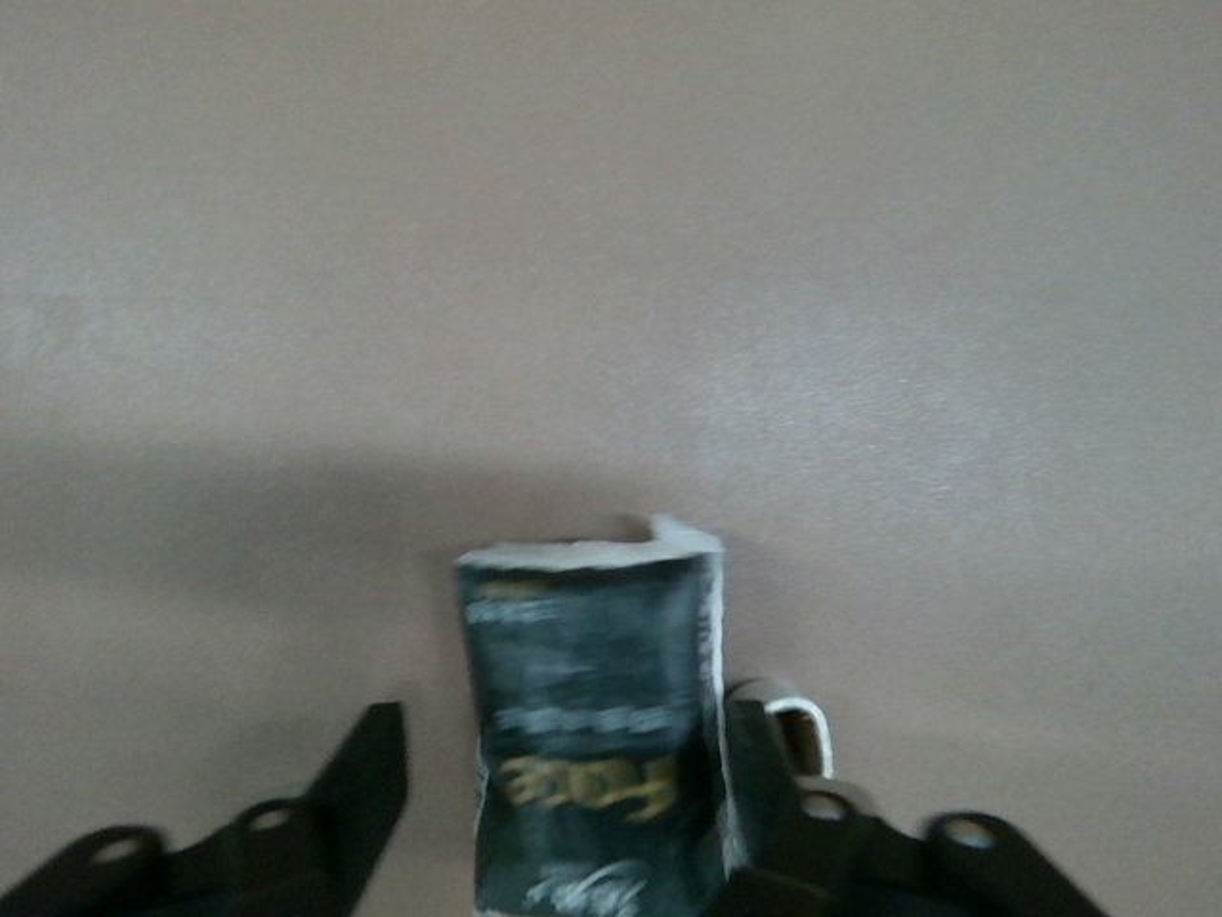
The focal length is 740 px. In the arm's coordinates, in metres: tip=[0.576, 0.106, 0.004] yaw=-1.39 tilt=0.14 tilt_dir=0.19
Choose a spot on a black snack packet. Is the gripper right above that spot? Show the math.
Black snack packet: pixel (604, 820)
Where the gripper would land: (567, 730)
Offset right in the image: about 0.009 m
Offset up in the image: about -0.011 m
Image right, in the arm's axes = (cos(yaw), sin(yaw)) = (cos(-1.39), sin(-1.39)) = (0.180, -0.984)
Image up, in the arm's axes = (-sin(yaw), cos(yaw)) = (0.984, 0.180)
Move = offset right * image right + offset up * image up = 0.009 * (0.180, -0.984) + (-0.011) * (0.984, 0.180) = (-0.009, -0.011) m
New position = tip + move = (0.576, 0.106) + (-0.009, -0.011) = (0.567, 0.095) m
Distance to move = sqrt((-0.009)^2 + (-0.011)^2) = 0.014 m
Lined up (within 0.02 m)? 0.014 < 0.02, so yes
